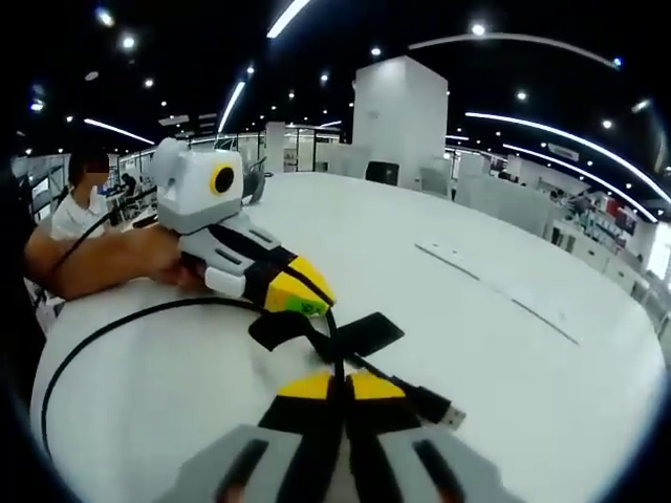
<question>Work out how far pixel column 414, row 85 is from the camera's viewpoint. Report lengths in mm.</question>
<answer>2014 millimetres.</answer>
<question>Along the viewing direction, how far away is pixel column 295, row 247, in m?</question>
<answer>0.31 metres.</answer>
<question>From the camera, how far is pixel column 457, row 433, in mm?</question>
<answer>88 millimetres.</answer>
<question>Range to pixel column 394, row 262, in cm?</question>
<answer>28 centimetres.</answer>
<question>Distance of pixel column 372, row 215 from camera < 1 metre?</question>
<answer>Yes.</answer>
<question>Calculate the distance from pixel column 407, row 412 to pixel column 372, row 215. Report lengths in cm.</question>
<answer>46 centimetres.</answer>
